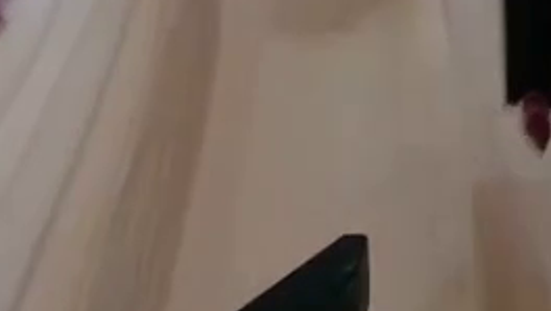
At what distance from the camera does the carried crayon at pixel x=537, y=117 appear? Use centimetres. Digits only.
18.9
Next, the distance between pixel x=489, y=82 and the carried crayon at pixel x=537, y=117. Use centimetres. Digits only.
11.7
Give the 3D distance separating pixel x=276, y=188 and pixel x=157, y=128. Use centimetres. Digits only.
6.5
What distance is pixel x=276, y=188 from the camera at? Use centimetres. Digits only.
27.3
